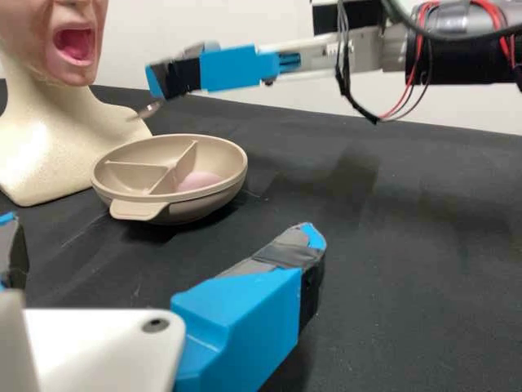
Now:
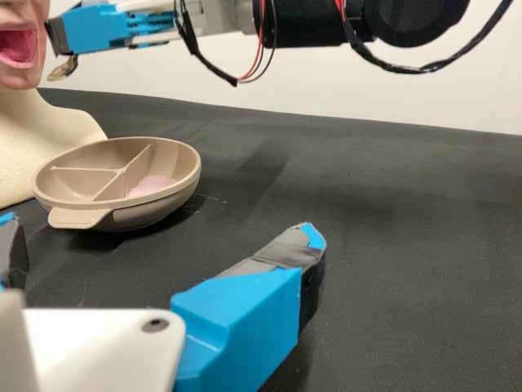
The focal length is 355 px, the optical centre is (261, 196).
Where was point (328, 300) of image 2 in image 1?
[378, 301]
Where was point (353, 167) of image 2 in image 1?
[396, 169]
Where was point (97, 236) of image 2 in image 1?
[149, 228]
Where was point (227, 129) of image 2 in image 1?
[266, 128]
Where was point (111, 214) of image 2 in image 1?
[167, 207]
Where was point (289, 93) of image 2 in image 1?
[328, 93]
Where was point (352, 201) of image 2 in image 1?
[397, 203]
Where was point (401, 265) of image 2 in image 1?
[452, 269]
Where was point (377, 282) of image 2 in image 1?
[428, 286]
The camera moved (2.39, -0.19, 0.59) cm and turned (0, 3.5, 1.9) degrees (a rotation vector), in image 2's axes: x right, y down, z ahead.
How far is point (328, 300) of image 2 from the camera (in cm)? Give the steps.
In image 1: (378, 301)
Lens distortion: small
Without the rotation = (378, 301) rotated by (0, -3.5, -1.9) degrees = (358, 296)
Disparity in x = 358 - 328 = 30 px
Pixels from centre = 358 - 261 = 97 px
Depth = (focal length * move right - pixels from centre * move ahead) / disparity = (355 * 2.39 - 97 * 0.59) / 30 = (848.45 - 57.23) / 30 = 791.22 / 30 = 26.4 cm
